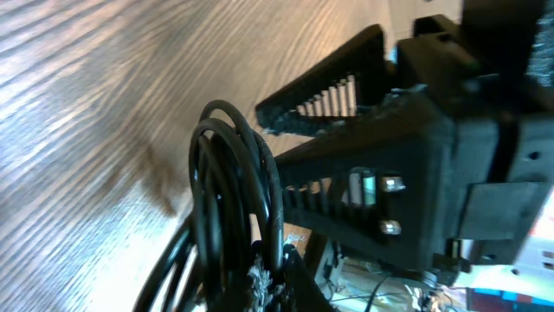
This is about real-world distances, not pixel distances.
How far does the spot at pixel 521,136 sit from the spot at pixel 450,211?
Roughly 2.8 cm.

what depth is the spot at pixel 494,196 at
Approximately 8.2 cm.

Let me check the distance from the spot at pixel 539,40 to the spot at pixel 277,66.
About 24.5 cm apart.

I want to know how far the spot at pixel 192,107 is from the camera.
I'd estimate 21.8 cm.

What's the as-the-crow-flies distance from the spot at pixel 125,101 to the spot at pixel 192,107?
~5.2 cm

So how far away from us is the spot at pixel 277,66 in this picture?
Maybe 30.4 cm.

